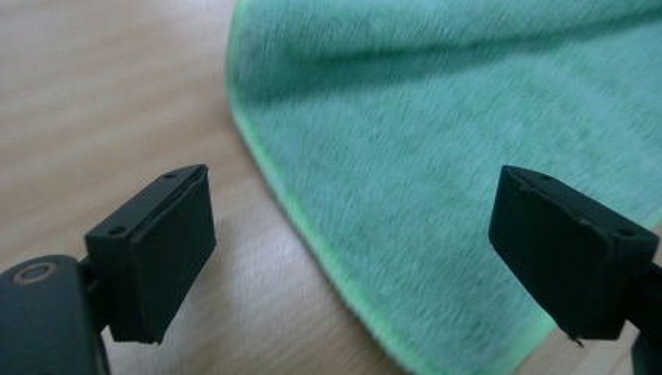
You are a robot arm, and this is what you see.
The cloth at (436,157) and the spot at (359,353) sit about 7.5 cm from each other.
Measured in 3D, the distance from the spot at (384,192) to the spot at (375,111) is 3.6 cm.
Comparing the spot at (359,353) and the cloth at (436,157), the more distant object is the cloth at (436,157).
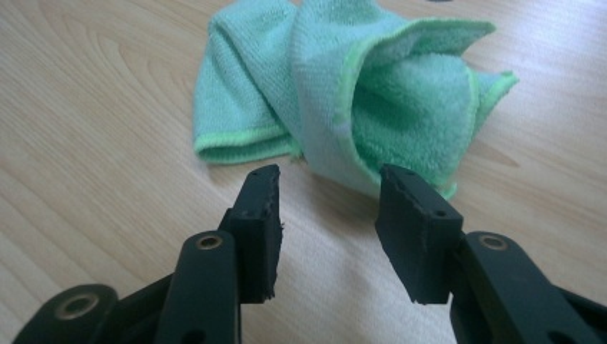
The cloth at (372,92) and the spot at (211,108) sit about 8.4 cm from each other.
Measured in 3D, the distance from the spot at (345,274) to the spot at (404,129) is 7.2 cm.
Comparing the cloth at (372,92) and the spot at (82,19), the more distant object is the spot at (82,19).
